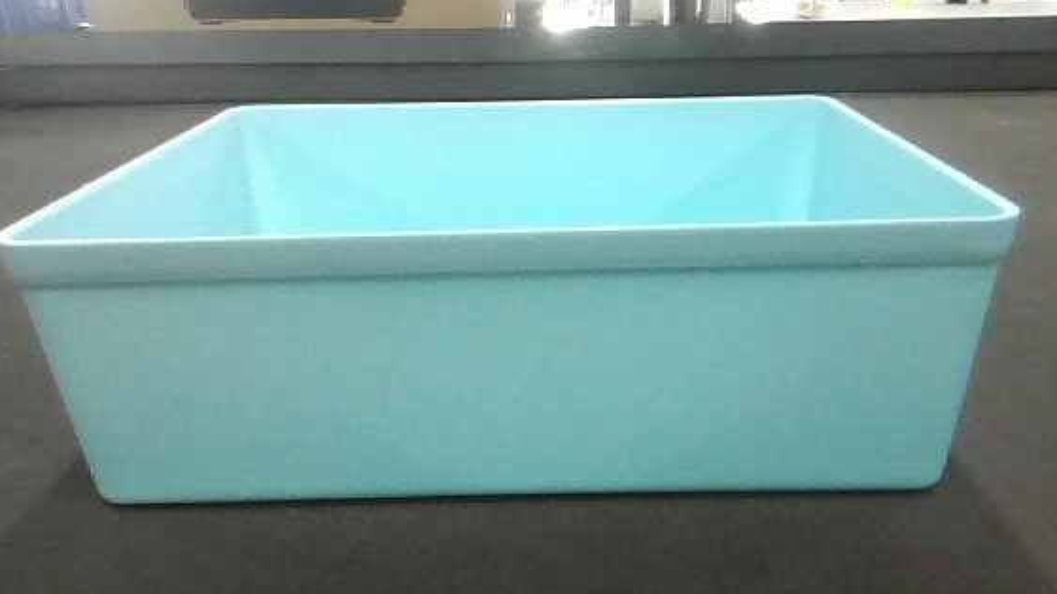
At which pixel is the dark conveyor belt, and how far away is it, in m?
(1040, 536), 0.303 m
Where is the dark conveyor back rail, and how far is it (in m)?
(952, 55), 1.050 m
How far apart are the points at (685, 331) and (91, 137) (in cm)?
86.9
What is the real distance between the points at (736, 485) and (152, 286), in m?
0.20
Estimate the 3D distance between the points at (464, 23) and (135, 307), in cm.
86.1
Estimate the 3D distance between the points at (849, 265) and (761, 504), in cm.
8.9
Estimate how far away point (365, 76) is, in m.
1.09
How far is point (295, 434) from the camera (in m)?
0.32
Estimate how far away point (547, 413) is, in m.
0.31
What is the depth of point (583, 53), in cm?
105.9
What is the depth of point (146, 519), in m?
0.33
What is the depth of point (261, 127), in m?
0.51
